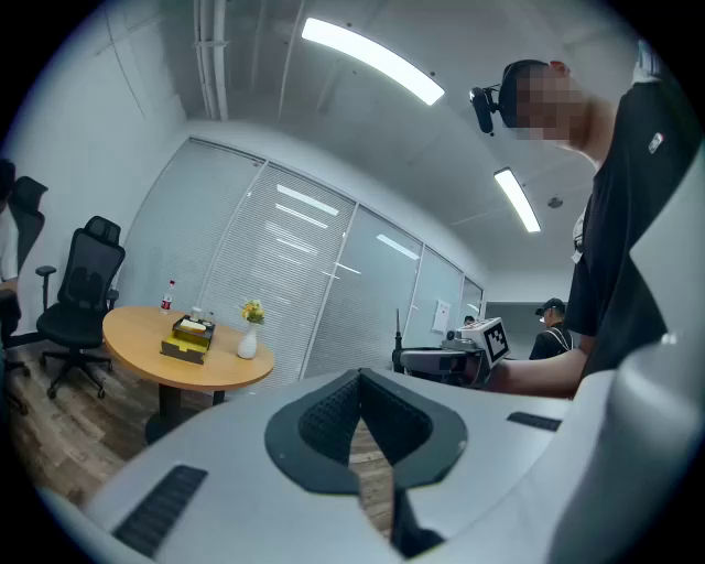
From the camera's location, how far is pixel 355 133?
180.5 cm

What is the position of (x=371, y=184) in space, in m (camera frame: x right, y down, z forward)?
(0.218, -1.266, 1.951)

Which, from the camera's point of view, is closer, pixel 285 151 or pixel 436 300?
pixel 285 151

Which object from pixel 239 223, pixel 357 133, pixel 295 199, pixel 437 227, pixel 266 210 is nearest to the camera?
pixel 239 223

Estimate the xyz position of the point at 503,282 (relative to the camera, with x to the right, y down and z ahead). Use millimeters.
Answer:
(3158, -5, 2830)

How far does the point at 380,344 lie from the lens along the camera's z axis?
186.3cm

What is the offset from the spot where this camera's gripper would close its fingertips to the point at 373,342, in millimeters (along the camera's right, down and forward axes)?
(211, 626, 1723)

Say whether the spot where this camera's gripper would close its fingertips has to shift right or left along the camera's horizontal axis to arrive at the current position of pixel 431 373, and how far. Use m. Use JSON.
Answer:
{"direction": "right", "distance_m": 0.102}

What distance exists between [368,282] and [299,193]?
1.221 meters

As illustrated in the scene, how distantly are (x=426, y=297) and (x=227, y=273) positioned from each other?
2345mm

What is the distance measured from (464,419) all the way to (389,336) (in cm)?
199.6

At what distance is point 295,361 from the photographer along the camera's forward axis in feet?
4.845

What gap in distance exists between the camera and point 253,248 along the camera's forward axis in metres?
1.377

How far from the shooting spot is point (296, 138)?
5.127ft

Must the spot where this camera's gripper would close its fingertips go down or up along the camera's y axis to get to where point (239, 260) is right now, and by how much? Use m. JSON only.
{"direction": "up", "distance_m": 0.255}

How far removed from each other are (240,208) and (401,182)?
2085 mm

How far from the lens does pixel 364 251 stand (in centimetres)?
184.4

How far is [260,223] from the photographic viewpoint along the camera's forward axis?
1407mm

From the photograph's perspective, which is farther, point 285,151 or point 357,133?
point 357,133

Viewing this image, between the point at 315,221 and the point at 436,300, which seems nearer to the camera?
the point at 315,221

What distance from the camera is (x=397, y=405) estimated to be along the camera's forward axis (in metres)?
0.075

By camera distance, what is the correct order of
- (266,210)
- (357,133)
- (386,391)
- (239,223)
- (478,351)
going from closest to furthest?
(386,391) → (478,351) → (239,223) → (266,210) → (357,133)

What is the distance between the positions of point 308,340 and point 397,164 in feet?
8.473

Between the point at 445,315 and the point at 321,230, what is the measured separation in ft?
7.062

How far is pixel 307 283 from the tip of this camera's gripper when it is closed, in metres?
1.532

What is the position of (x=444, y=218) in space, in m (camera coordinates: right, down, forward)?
(1.506, -1.080, 2.498)

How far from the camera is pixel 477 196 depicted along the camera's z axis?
2202mm
